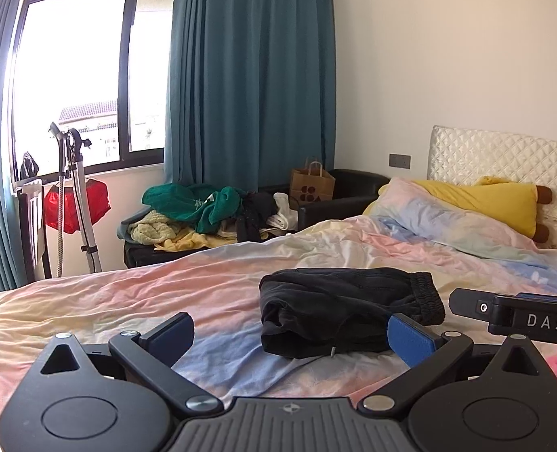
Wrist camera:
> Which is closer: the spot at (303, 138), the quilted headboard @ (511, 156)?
It looks like the quilted headboard @ (511, 156) is nearer.
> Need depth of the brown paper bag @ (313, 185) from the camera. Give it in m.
It's about 2.018 meters away.
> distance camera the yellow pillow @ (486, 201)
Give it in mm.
Maybe 1059 millimeters.
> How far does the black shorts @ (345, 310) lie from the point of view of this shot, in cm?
50.4 centimeters or so.
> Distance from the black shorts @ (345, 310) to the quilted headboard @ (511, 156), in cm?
It's about 118.9 centimeters.
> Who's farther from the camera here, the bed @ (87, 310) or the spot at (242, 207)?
The spot at (242, 207) is farther.
